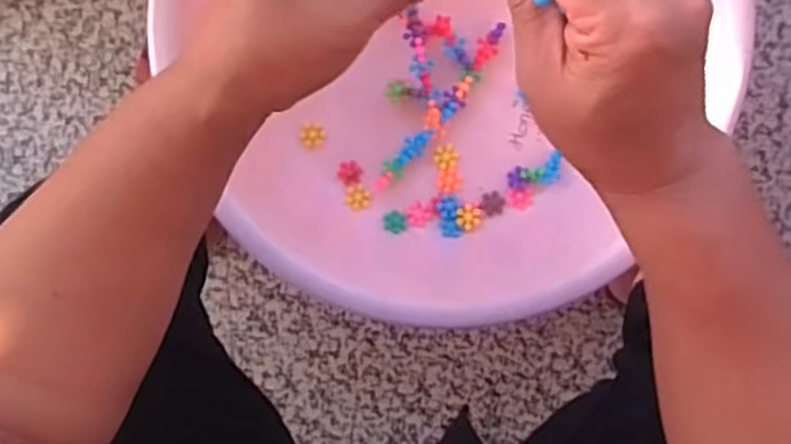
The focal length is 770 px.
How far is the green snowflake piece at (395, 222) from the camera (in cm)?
80.9
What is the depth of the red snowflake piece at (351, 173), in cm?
80.8
